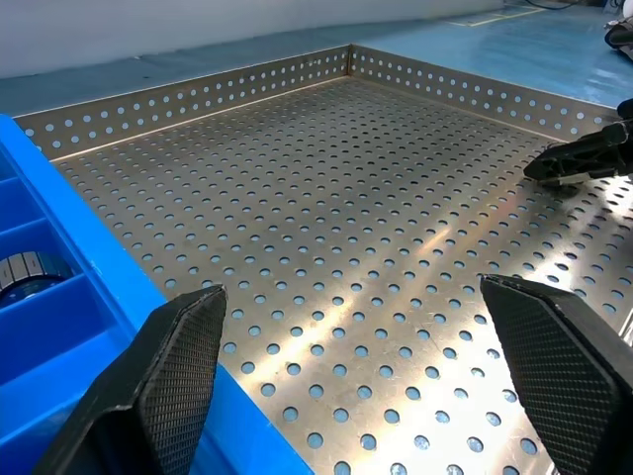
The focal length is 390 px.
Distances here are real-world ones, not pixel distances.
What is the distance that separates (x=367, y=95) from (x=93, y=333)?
1.288 ft

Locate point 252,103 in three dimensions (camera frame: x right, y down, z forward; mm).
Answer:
(-73, -156, 437)

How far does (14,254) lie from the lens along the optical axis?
19.1 centimetres

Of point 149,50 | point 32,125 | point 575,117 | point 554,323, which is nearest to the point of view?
point 554,323

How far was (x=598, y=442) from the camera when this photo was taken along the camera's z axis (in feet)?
0.20

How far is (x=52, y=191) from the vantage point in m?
0.18

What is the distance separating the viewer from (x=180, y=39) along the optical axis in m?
0.59

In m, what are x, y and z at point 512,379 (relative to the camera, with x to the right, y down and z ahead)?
(0.046, 0.033, 0.091)

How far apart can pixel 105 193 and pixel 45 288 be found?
0.462ft

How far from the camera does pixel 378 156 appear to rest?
1.126 feet

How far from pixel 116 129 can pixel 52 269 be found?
0.737ft

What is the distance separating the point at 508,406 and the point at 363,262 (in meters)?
0.11

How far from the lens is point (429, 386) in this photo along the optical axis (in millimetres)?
174

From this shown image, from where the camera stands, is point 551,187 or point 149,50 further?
point 149,50

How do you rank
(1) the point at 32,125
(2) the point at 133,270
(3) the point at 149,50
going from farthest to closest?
(3) the point at 149,50, (1) the point at 32,125, (2) the point at 133,270

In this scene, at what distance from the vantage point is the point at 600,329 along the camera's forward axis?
0.07 metres

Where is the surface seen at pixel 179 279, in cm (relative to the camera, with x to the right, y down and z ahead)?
(-7.9, 2.2, 22.3)

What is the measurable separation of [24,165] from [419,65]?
40.2 cm

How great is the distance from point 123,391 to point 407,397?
5.41 inches

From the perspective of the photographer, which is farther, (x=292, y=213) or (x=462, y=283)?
(x=292, y=213)

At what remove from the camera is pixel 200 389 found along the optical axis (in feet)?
0.29

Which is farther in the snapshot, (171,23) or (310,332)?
(171,23)

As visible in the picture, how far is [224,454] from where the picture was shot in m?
0.09
